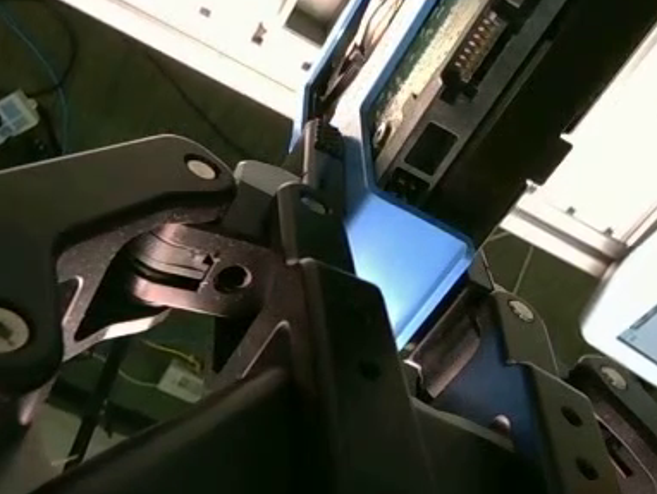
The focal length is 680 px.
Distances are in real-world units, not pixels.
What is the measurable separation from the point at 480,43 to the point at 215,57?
38.6 centimetres

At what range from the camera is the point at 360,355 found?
0.085 meters

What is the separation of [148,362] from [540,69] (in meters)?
1.669

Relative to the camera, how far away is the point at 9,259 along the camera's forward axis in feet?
0.249

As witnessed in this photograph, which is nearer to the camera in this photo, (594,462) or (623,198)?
(594,462)

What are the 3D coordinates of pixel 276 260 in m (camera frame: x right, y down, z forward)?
(-0.008, 0.002, 0.107)

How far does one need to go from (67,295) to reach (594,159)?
1.608 ft

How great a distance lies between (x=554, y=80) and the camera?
0.115 m

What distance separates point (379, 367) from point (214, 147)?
1.366 m

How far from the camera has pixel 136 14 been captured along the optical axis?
0.464m

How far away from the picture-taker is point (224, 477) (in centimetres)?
6.9

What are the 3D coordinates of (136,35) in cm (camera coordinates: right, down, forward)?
(-13.3, -14.7, 47.0)

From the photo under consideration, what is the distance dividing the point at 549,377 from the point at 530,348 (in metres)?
0.011

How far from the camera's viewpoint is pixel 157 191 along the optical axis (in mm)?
99

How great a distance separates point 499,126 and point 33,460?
0.296ft

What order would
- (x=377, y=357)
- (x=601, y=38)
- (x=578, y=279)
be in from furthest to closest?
(x=578, y=279) > (x=601, y=38) > (x=377, y=357)

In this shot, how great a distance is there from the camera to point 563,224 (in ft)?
1.792

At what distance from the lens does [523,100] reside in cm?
11.7

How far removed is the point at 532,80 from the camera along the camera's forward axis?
0.116 m

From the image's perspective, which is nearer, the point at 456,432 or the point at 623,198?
the point at 456,432

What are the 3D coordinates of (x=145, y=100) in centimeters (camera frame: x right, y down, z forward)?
(-36.7, -29.3, 135.9)

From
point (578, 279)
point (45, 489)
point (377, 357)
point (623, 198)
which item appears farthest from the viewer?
point (578, 279)

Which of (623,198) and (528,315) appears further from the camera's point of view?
(623,198)
